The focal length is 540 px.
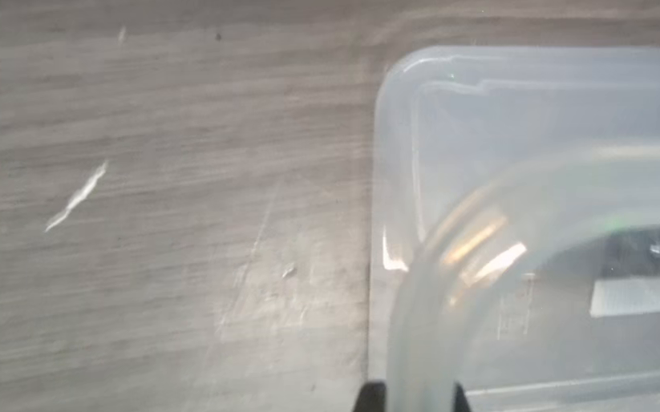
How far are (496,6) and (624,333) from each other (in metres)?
0.120

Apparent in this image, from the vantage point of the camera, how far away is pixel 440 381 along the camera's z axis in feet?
0.288

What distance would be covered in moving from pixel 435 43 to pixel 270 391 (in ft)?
0.384

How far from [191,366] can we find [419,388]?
11.2cm

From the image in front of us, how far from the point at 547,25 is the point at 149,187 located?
0.120 metres

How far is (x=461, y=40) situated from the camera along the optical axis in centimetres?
14.3

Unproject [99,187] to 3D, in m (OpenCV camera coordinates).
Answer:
(-0.061, -0.007, 0.157)

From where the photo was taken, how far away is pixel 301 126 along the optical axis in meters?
0.152

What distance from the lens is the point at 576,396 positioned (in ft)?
0.649

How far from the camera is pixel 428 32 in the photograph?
142mm

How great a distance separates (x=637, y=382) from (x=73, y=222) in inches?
7.69

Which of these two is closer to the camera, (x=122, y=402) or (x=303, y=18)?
(x=303, y=18)

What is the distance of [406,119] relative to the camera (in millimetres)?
152

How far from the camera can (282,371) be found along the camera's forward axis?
18.6cm

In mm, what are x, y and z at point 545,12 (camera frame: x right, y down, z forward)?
(62, -52, 140)

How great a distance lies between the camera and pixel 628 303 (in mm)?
182

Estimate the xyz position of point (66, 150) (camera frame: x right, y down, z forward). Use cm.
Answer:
(-6.8, -1.5, 15.2)

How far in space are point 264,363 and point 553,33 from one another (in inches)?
5.15

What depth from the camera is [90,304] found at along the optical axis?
6.78 inches
